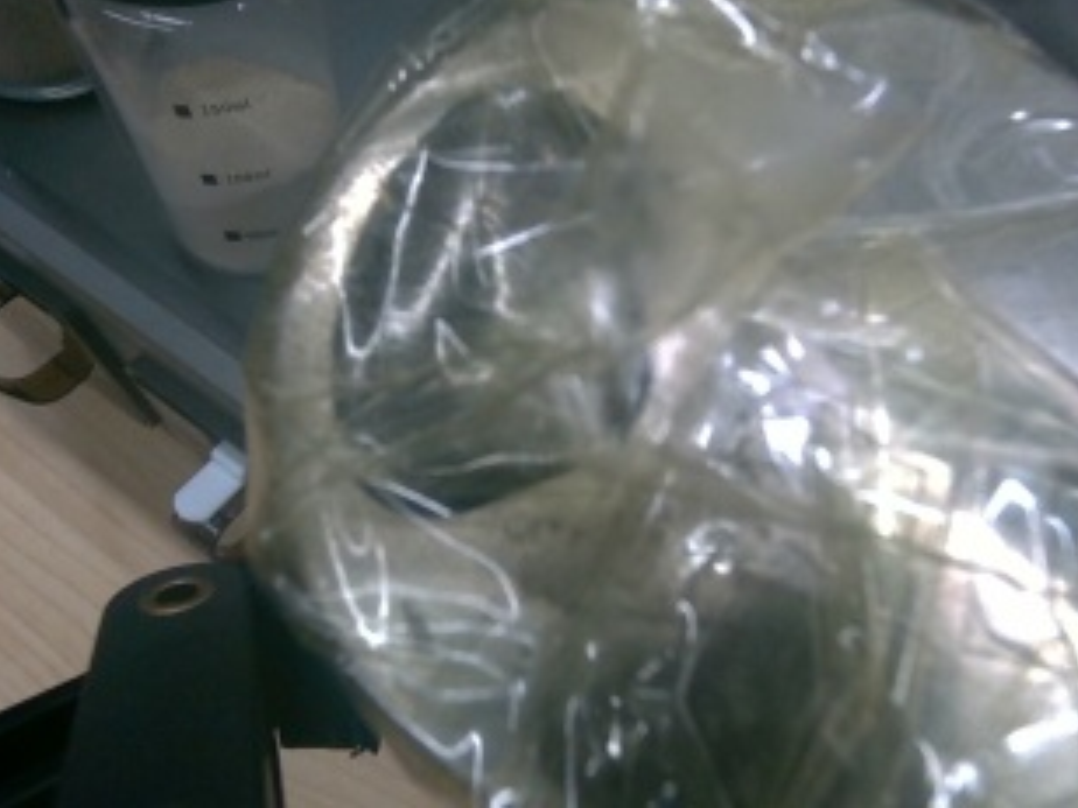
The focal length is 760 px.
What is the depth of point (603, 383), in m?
0.13
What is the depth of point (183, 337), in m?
0.18
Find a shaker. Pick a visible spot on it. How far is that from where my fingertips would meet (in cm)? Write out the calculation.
Where the fingertips would meet: at (657, 432), depth ~ 11.2 cm
Shaker: at (197, 40), depth ~ 15.3 cm
Forward = object depth - fingertip depth = 15.3 - 11.2 = 4.1 cm
Right of the fingertips ~ -9.0 cm
Down from the fingertips ~ -7.7 cm
Straight-line distance = sqrt(forward**2 + right**2 + down**2) = sqrt(4.1**2 + (-9.0)**2 + (-7.7)**2) = 12.5 cm
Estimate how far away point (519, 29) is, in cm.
18.2
